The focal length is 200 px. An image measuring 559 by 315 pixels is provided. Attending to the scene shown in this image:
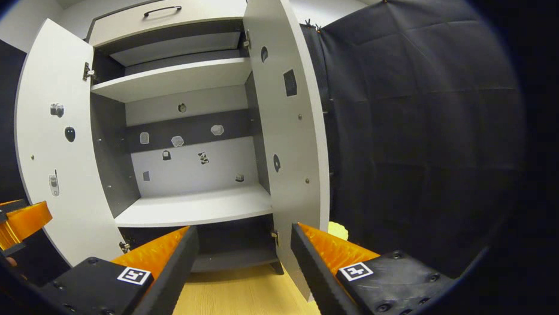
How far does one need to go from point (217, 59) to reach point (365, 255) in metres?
0.802

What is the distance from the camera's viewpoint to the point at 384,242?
0.895 m

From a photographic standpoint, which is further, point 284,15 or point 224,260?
point 224,260

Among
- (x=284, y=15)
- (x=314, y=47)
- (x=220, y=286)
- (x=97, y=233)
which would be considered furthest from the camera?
(x=314, y=47)

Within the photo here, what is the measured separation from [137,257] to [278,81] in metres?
0.309

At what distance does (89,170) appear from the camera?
29.5cm

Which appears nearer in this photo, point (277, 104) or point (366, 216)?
point (277, 104)

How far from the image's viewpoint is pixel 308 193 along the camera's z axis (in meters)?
0.253

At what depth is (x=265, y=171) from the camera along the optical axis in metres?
0.583

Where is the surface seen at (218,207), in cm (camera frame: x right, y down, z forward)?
(-16.9, 16.5, 51.3)

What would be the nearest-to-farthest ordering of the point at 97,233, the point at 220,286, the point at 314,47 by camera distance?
the point at 97,233
the point at 220,286
the point at 314,47

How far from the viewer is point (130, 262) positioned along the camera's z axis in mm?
70

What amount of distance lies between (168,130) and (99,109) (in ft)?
0.907

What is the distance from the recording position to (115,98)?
43.6cm

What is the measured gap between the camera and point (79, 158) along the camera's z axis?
259 millimetres

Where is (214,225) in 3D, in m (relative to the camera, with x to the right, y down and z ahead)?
(-0.251, 0.322, 0.703)

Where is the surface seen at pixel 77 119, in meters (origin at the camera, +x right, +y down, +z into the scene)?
(-0.470, -0.091, 0.250)

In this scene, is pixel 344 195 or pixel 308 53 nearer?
pixel 308 53

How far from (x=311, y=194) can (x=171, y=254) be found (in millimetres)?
184

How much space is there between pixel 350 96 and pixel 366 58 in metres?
0.268

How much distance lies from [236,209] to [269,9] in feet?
1.713

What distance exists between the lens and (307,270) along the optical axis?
10.6cm

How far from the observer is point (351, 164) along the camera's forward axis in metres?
1.031
